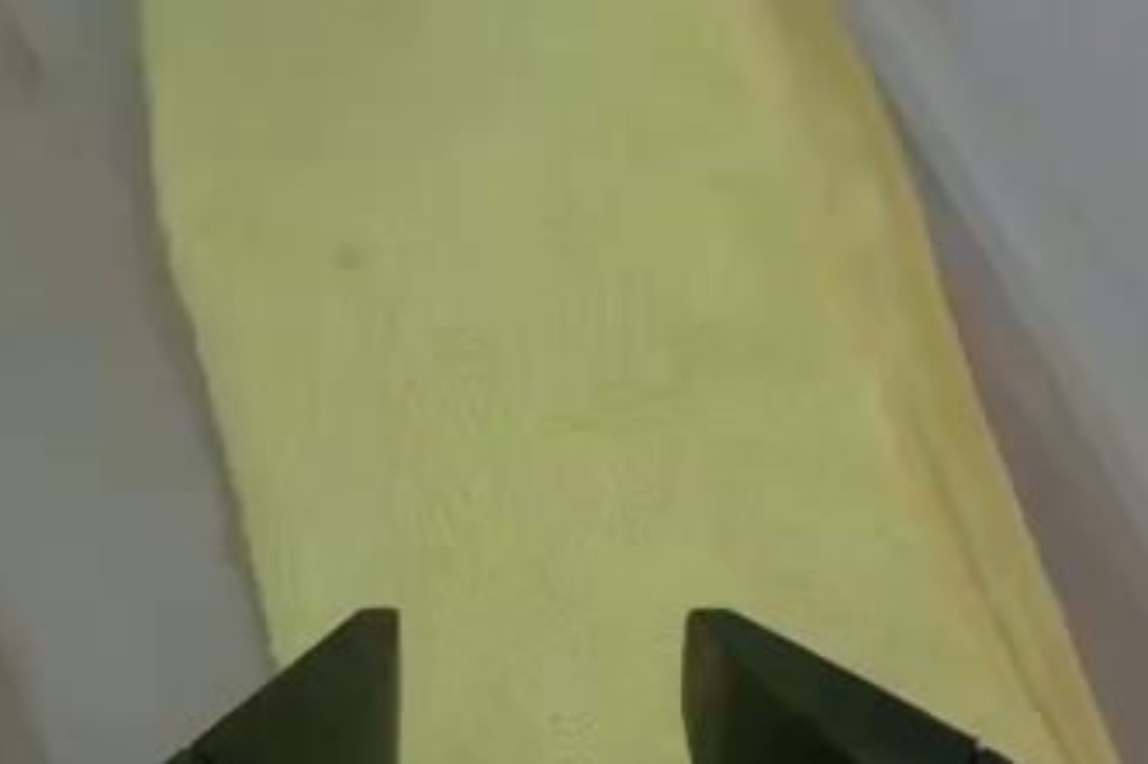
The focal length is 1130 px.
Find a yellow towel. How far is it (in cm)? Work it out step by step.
Position in the image: (551, 261)
Endpoints: (235, 474), (935, 282)
Size in the image = √((935 − 235)² + (474 − 282)²) = 726 px
True size ≈ 15.4 cm
Distance from the camera = focal length × true size / size in the image = 1130 × 15.4 / 726 = 24.0 cm
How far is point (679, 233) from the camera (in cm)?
23.8
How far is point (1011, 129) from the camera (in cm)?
25.2
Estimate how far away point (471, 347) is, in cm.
22.9
